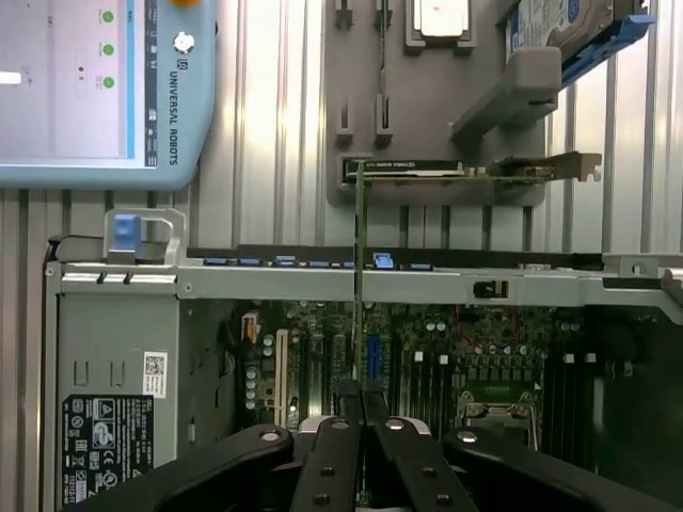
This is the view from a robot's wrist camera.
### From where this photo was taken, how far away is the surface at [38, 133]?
Looking through the camera, the surface at [38, 133] is about 36.3 centimeters away.

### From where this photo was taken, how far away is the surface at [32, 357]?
Looking through the camera, the surface at [32, 357] is about 39.3 centimeters away.

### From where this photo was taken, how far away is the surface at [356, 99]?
Looking through the camera, the surface at [356, 99] is about 38.9 centimeters away.

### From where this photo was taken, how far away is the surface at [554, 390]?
Looking through the camera, the surface at [554, 390] is about 38.5 centimeters away.

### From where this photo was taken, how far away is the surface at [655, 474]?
Looking through the camera, the surface at [655, 474] is about 31.5 centimeters away.

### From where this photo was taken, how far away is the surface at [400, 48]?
Looking through the camera, the surface at [400, 48] is about 39.0 centimeters away.

